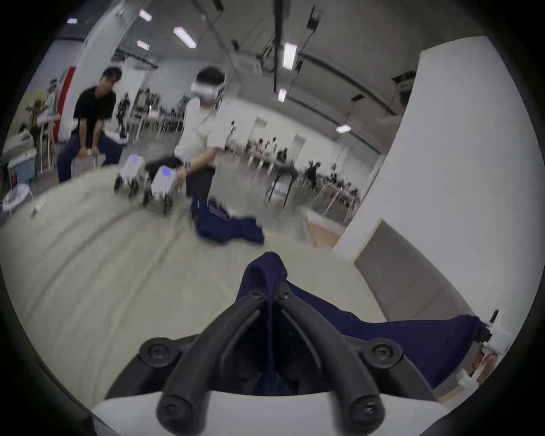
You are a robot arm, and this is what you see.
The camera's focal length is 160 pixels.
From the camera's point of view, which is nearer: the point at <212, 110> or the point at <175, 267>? the point at <175, 267>
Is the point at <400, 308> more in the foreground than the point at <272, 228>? yep
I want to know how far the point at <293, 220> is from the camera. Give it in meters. 2.781 m
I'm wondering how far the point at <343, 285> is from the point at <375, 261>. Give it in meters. 0.315 m
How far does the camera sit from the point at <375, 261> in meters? 0.892 m
